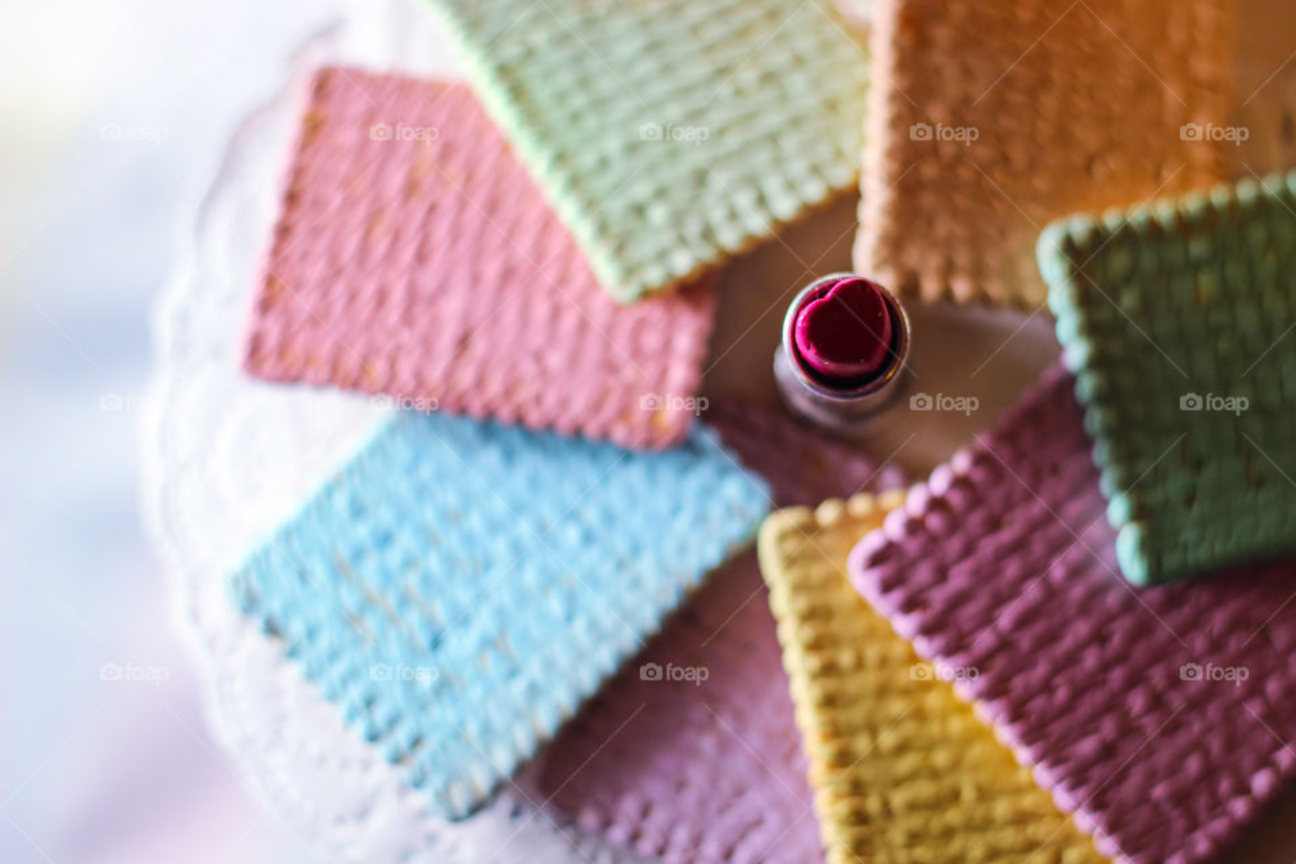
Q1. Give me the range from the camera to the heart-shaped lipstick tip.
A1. The distance from the camera to the heart-shaped lipstick tip is 224 millimeters.

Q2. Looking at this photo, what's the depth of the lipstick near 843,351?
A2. The lipstick near 843,351 sits 225 millimeters from the camera.

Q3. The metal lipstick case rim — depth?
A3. The image puts the metal lipstick case rim at a depth of 230 millimeters.

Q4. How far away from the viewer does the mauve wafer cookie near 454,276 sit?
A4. The distance from the camera to the mauve wafer cookie near 454,276 is 256 millimeters.

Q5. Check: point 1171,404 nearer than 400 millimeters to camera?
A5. Yes

